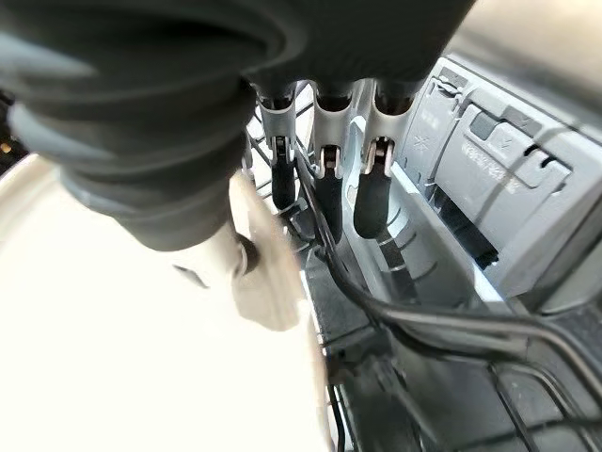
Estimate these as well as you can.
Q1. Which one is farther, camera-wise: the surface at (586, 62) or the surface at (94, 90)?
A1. the surface at (586, 62)

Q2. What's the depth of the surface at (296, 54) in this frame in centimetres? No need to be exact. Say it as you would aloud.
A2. six centimetres

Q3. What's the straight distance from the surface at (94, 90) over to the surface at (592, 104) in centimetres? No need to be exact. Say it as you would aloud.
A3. twenty-one centimetres

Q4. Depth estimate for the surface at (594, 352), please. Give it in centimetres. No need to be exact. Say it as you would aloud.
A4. fourteen centimetres

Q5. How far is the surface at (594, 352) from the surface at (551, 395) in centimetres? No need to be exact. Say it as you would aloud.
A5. three centimetres

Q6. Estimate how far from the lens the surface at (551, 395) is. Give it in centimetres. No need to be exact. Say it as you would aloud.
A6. fifteen centimetres

